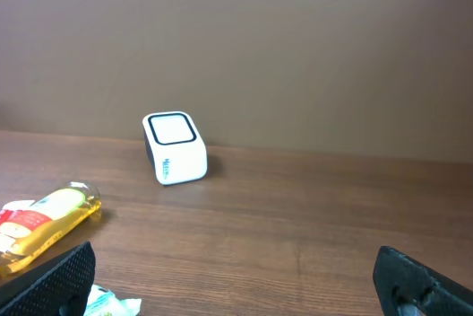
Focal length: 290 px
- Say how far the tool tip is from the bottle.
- The bottle lies roughly 0.311 m from the fingertips.
